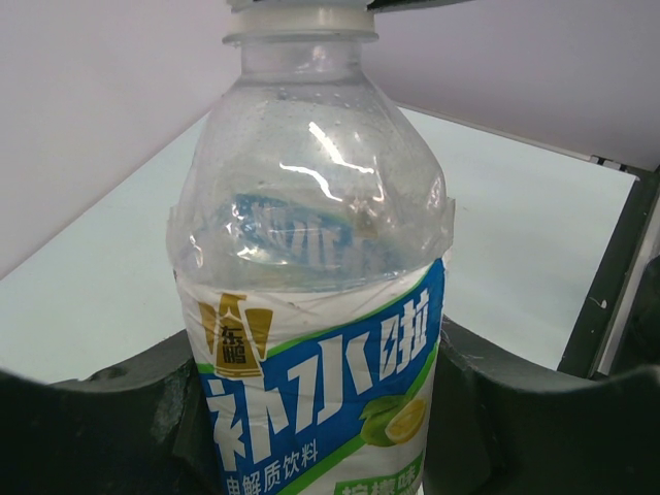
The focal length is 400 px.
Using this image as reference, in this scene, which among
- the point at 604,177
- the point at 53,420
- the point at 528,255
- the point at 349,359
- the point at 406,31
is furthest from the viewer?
the point at 406,31

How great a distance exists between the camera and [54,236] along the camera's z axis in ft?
2.150

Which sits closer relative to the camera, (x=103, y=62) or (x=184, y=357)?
(x=184, y=357)

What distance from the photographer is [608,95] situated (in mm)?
581

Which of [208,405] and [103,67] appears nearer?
[208,405]

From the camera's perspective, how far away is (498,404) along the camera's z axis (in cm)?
6.3

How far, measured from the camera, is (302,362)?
3.04 inches

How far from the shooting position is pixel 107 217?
671mm

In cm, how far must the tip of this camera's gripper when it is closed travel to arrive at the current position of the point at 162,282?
48.6

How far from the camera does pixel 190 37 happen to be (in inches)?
28.26

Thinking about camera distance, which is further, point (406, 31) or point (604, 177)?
point (406, 31)

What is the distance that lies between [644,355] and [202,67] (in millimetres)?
810

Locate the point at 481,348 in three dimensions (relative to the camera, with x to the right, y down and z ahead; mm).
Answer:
(34, 22, 91)

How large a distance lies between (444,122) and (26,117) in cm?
63.8

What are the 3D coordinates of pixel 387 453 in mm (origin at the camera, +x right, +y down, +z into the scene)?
(12, 44, 86)

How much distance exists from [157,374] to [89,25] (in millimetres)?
697

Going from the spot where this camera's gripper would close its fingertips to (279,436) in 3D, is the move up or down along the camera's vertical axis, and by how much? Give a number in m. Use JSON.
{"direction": "down", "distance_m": 0.020}

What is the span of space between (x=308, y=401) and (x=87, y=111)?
708 millimetres

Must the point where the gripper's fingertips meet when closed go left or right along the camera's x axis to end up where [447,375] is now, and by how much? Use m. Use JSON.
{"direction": "right", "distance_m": 0.028}

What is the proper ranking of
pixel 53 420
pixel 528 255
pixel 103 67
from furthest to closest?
1. pixel 103 67
2. pixel 528 255
3. pixel 53 420

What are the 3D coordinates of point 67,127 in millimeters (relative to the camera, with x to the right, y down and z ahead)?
(-406, -188, 609)

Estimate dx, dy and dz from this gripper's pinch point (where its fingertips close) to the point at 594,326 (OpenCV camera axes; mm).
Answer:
(295, 68, 299)

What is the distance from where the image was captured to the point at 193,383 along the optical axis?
0.081 metres

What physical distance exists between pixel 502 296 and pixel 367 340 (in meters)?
0.453

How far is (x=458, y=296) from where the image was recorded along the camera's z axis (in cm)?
49.2

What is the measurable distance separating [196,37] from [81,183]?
329 mm

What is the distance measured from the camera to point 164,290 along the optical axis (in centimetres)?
56.1
